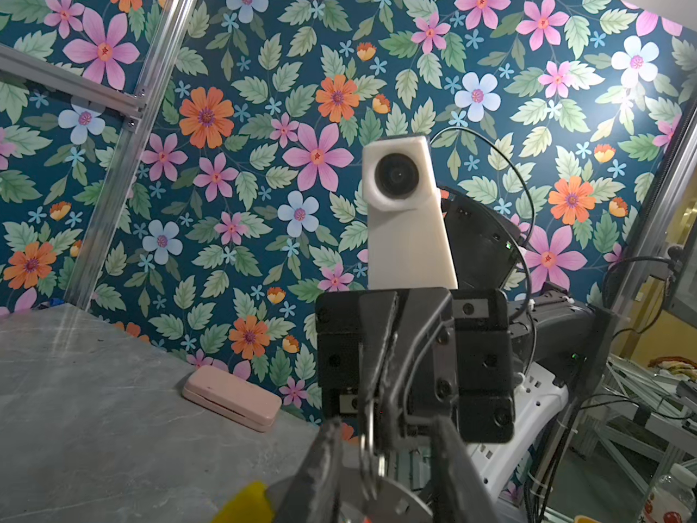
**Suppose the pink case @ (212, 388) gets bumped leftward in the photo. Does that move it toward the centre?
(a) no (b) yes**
a

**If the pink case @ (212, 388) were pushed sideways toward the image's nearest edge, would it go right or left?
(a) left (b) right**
a

